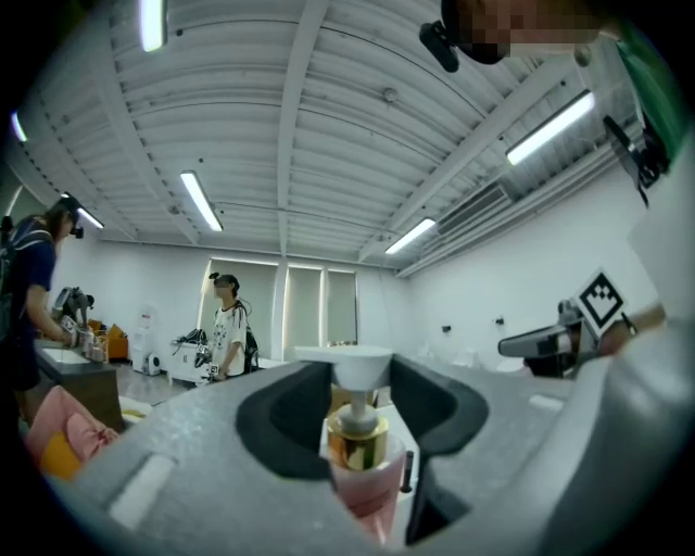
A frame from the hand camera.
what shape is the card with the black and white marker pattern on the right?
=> it's a square, tilted so it looks like a diamond.
How do the surface at [397, 268] and the surface at [374, 333] compare, which is closer to the camera?
=> the surface at [374, 333]
Depth-wise, which is further back, the surface at [318, 307] or the surface at [329, 198]?
=> the surface at [318, 307]
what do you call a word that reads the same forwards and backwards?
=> it's called a palindrome, like the word level.
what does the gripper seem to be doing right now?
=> it seems to be gripping a pump bottle by its top.
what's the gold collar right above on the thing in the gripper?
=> the pink body of the bottle
How much distance separates the camera from the ribbed ceiling at [326, 131] (m)? A rough figure will do.
=> 1.3 m
need distance the surface at [318, 307] to the ribbed ceiling at [326, 131]
Report lengths in m. A rough figure will do.
=> 3.0 m
